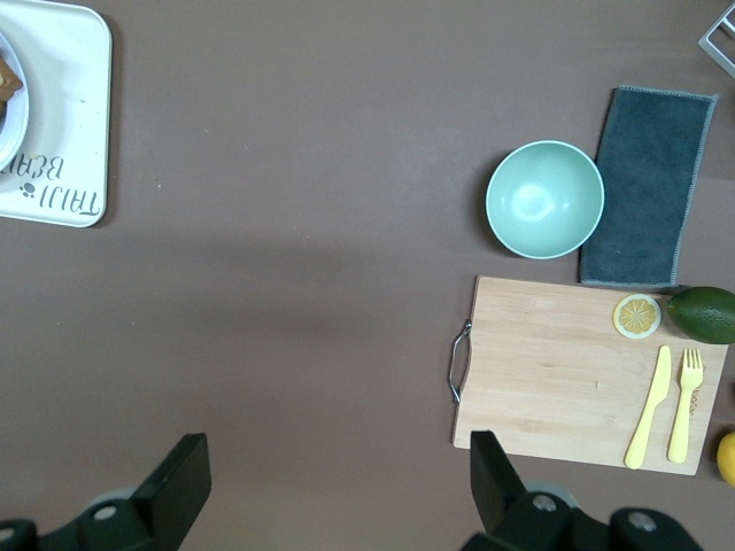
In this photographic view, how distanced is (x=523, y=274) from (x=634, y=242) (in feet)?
0.469

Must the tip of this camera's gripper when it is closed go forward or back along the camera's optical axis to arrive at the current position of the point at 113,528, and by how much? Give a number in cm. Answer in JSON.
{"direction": "back", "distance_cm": 6.6}

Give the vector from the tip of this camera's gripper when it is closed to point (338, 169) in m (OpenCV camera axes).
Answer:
(-0.029, -0.196, 0.395)

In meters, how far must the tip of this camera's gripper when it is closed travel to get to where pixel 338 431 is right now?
0.478

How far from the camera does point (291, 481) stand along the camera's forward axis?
631mm

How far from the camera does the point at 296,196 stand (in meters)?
0.566

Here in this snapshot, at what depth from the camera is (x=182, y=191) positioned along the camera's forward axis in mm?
571

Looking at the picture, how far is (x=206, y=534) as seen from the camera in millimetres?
651

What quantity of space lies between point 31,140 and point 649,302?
32.14 inches

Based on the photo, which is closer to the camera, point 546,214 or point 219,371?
point 546,214

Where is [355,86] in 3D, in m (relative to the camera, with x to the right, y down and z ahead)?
(-0.018, -0.233, 0.542)

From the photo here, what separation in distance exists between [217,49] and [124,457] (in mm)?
574

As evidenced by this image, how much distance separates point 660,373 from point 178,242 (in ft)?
2.141

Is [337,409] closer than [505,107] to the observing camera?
No

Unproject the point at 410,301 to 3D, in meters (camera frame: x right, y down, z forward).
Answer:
(0.053, 0.031, 0.582)

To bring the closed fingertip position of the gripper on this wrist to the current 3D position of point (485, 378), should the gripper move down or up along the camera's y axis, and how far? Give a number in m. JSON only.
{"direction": "down", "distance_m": 0.073}

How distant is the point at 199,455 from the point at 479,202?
0.483 metres

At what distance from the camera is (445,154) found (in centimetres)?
55.0

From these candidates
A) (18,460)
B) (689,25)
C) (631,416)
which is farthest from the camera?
(18,460)

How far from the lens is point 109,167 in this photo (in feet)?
1.870

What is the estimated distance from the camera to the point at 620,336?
56.7 centimetres

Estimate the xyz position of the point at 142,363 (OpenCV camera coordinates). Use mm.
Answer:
(-315, 119, 612)

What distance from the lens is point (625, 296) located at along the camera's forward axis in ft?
1.835

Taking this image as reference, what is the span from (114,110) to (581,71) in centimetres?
58.0

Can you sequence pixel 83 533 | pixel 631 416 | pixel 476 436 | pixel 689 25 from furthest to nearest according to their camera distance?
1. pixel 631 416
2. pixel 689 25
3. pixel 476 436
4. pixel 83 533

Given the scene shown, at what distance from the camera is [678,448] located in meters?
0.585

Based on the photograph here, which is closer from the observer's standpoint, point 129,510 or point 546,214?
point 129,510
